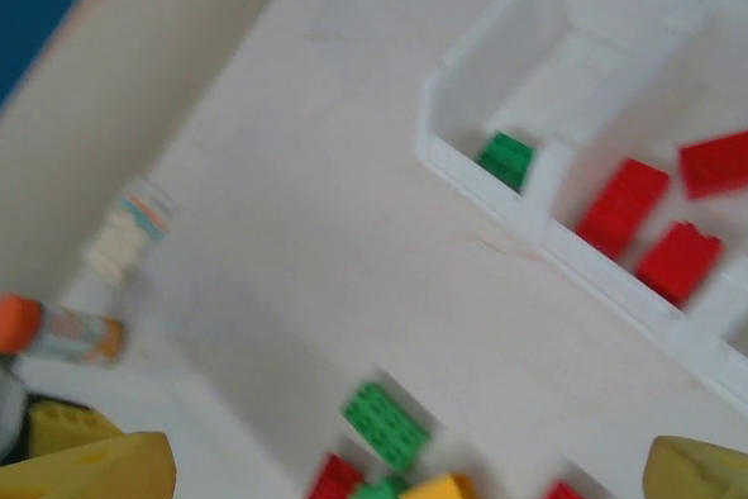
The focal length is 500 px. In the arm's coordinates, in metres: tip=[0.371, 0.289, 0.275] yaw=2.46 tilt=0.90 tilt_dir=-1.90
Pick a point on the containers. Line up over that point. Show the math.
Containers: at (437, 148)
Spot straight below the gripper: (567, 464)
Gap right in the image ≈ -0.069 m
Gap up in the image ≈ 0.228 m
Image right, in the arm's axes = (cos(yaw), sin(yaw)) = (cos(2.46), sin(2.46)) = (-0.777, 0.630)
Image up, in the arm's axes = (-sin(yaw), cos(yaw)) = (-0.630, -0.777)
Move = gap right × image right + gap up × image up = -0.069 × (-0.777, 0.630) + 0.228 × (-0.630, -0.777) = (-0.090, -0.221) m
New position = tip + move = (0.371, 0.289) + (-0.090, -0.221) = (0.281, 0.068) m
Length of the move = √((-0.090)² + (-0.221)²) = 0.239 m
Lined up already (within 0.02 m)? 0.239 ≥ 0.02, so no
